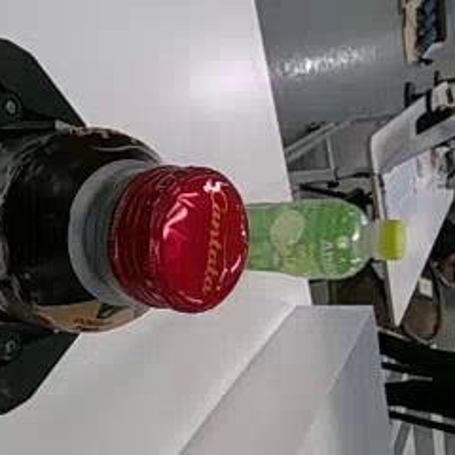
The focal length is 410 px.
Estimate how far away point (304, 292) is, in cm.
49.9
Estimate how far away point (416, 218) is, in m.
1.43
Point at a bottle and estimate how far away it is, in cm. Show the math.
Location: (315, 237)
Edges: (327, 200), (327, 277)
Size in the image = 277 - 200 = 77 px
Real size ≈ 6.0 cm
Depth = focal length · real size / size in the image = 410 · 6.0 / 77 = 31.9 cm
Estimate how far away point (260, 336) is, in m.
0.42
